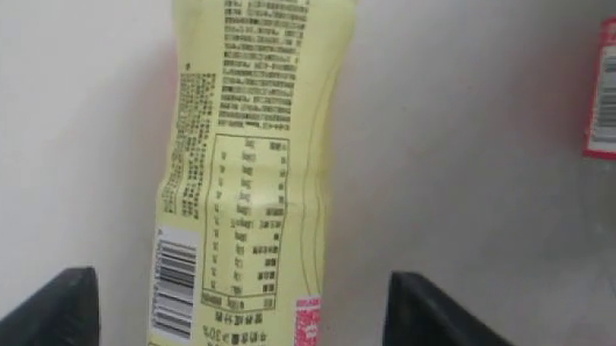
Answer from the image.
sideways move to the yellow bottle = left by 0.1 cm
forward reach from the jaw tips to the yellow bottle = 6.0 cm
